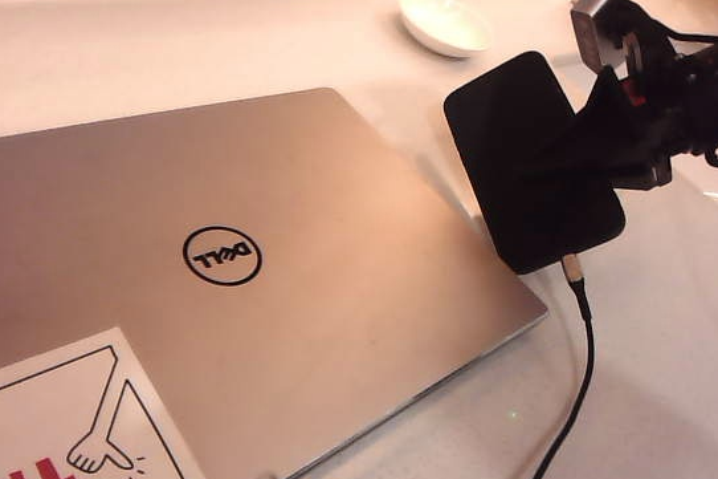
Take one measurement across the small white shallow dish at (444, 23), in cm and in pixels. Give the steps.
True size ≈ 9.7 cm
Opposite edges: (399, 7), (487, 43)
Size in pixels = √((487 − 399)² + (43 − 7)²) = 95 px
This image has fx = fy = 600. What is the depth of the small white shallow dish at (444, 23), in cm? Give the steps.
Distance from the camera = focal length × true size ÷ size in pixels = 600 × 9.7 ÷ 95 = 61.3 cm
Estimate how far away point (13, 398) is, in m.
0.231
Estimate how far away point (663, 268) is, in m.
0.469
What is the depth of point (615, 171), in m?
0.380
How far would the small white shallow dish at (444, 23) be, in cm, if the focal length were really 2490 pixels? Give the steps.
Distance from the camera = focal length × true size ÷ size in pixels = 2490 × 9.7 ÷ 95 = 254.2 cm
